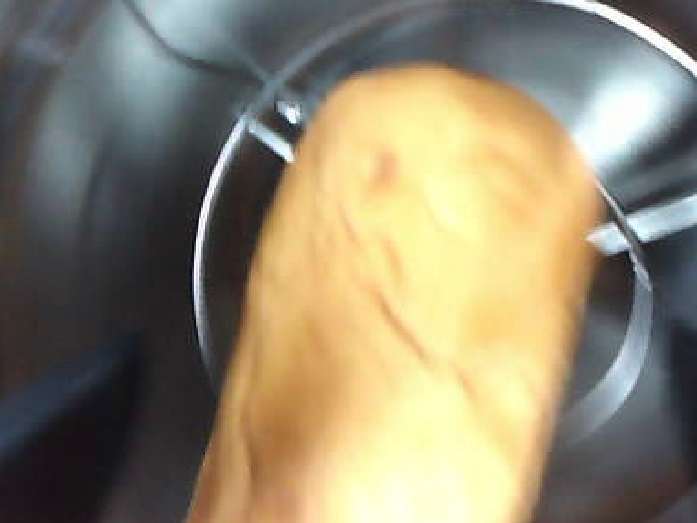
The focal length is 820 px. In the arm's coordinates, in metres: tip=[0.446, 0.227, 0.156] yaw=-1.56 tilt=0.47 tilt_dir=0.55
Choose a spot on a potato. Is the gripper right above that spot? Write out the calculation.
Potato: at (419, 277)
Spot straight below the gripper: (411, 354)
Gap right in the image ≈ 0.006 m
Gap up in the image ≈ 0.014 m
Image right, in the arm's axes = (cos(yaw), sin(yaw)) = (cos(-1.56), sin(-1.56)) = (0.011, -1.000)
Image up, in the arm's axes = (-sin(yaw), cos(yaw)) = (1.000, 0.011)
Move = gap right · image right + gap up · image up = 0.006 · (0.011, -1.000) + 0.014 · (1.000, 0.011) = (0.014, -0.006) m
Goal = tip + move = (0.446, 0.227) + (0.014, -0.006) = (0.460, 0.221) m
Length of the move = √(0.014² + (-0.006)²) = 0.015 m
Lined up (within 0.02 m)? 0.015 < 0.02, so yes
